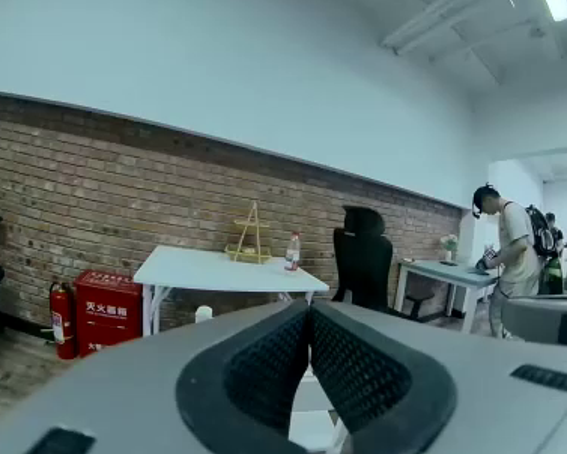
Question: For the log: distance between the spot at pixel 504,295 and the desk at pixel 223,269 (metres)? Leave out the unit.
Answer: 2.005

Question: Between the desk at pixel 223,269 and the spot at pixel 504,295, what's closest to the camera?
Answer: desk at pixel 223,269

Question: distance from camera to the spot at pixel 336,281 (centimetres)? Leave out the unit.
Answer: 178.7

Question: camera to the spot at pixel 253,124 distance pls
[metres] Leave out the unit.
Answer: 1.291

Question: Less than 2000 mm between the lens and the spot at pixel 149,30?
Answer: yes

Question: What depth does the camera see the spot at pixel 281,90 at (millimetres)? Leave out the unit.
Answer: 1323

